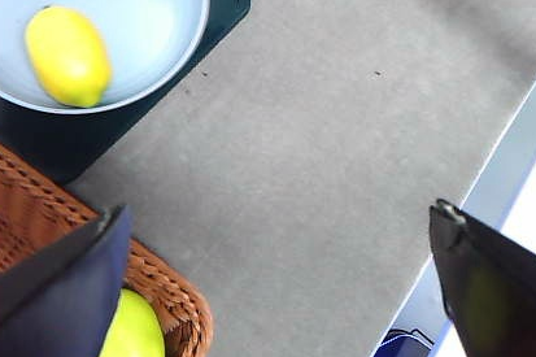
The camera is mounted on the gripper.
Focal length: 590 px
Q: Which vertical line of a 3x3 composition grid lies closer to the green apple: right or left?
A: Left
Q: Does the green apple lie within pixel columns width / 2 to width?
A: No
